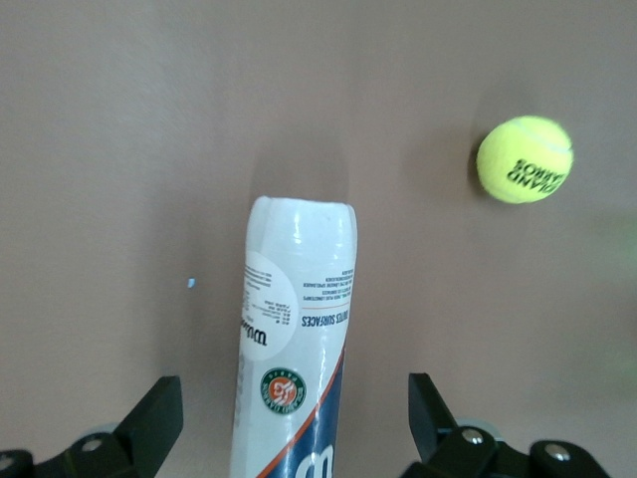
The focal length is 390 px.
Tell me the distance from the viewpoint to the can at (294,339). In cm, please.
Approx. 23.4 centimetres
Please give distance of pixel (54,193) from the can at (294,339). In cm, please.
Approx. 18.2 centimetres
Range to pixel (452,332)? In cm, please.
Approx. 35.0 centimetres
Camera-to-pixel (387,157) range? In cm, please.
Approx. 30.9 centimetres
is pixel (608,176) nearer to camera compared to pixel (45,206)
True or false?
False
